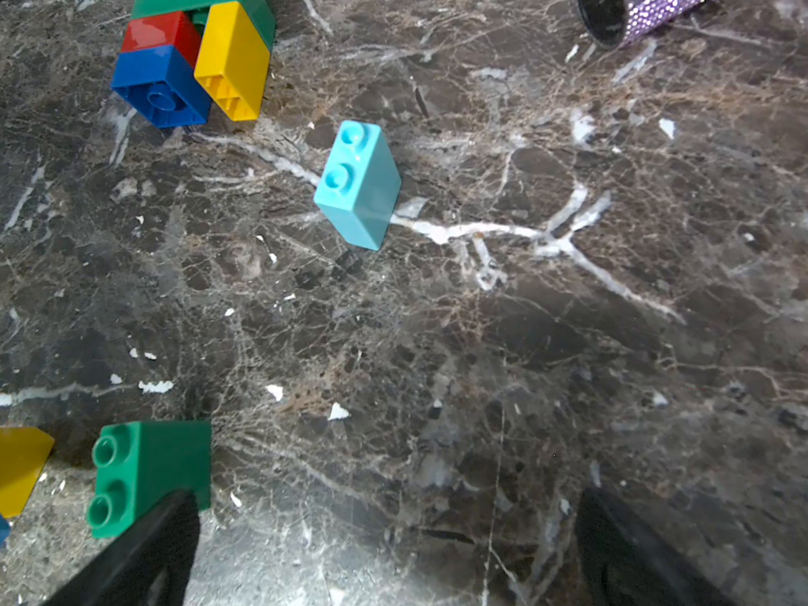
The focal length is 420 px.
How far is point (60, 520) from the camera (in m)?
0.178
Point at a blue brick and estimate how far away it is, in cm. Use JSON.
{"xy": [357, 192], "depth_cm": 14.3}
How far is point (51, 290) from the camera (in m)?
0.216
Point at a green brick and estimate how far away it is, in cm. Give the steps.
Pixel: (150, 459)
Edge pixels: (95, 480), (210, 477)
Size in the image = √((210 − 95)² + (480 − 477)²) = 115 px
Physical size ≈ 4.0 cm
Distance = focal length × physical size ÷ size in the image = 420 × 4.0 ÷ 115 = 14.6 cm
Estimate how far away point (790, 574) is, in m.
0.118
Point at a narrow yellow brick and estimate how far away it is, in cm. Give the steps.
Pixel: (233, 55)
Edge pixels: (199, 53), (268, 68)
Size in the image = √((268 − 199)² + (68 − 53)²) = 71 px
Physical size ≈ 3.5 cm
Distance = focal length × physical size ÷ size in the image = 420 × 3.5 ÷ 71 = 20.7 cm
